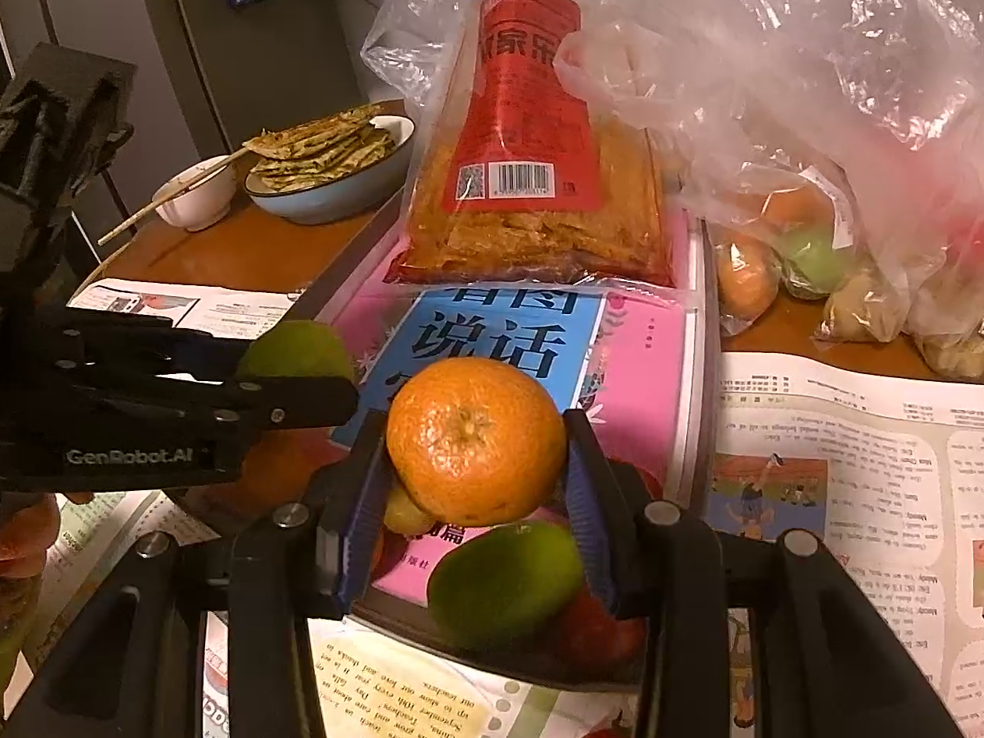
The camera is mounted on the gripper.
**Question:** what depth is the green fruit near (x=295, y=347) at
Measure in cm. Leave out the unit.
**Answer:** 17.5

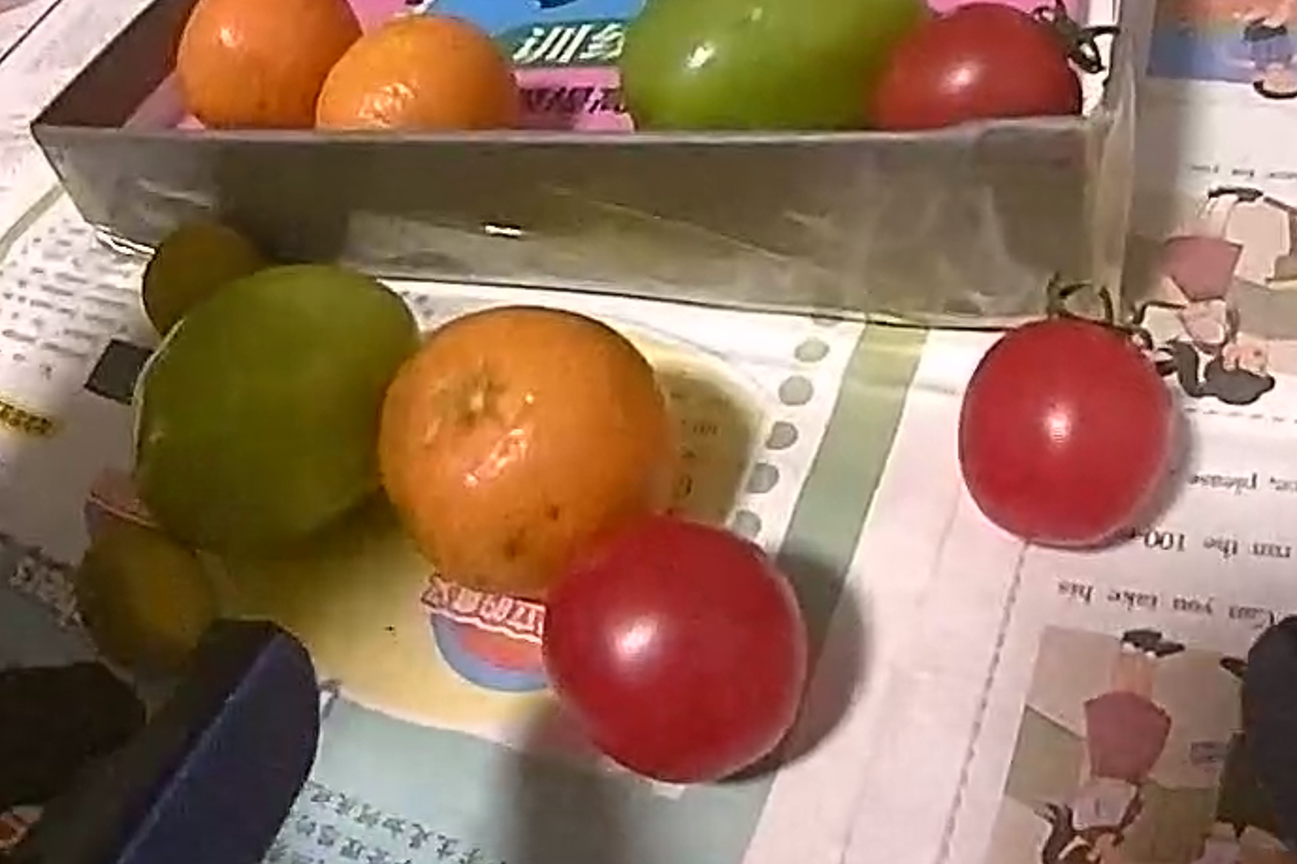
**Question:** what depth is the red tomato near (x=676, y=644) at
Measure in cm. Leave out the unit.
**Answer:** 12.3

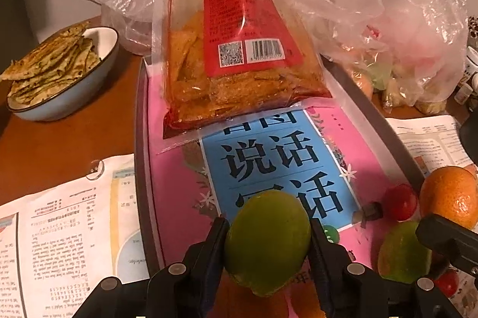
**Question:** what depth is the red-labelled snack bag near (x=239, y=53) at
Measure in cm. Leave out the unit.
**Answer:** 18.2

